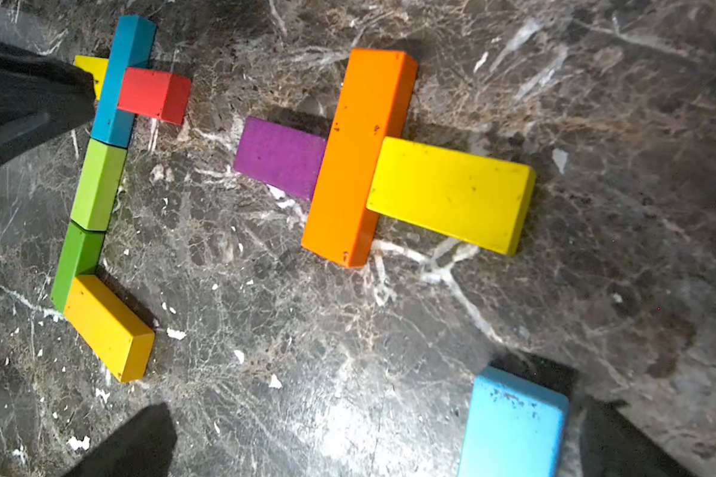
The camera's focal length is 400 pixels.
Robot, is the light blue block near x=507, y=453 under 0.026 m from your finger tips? no
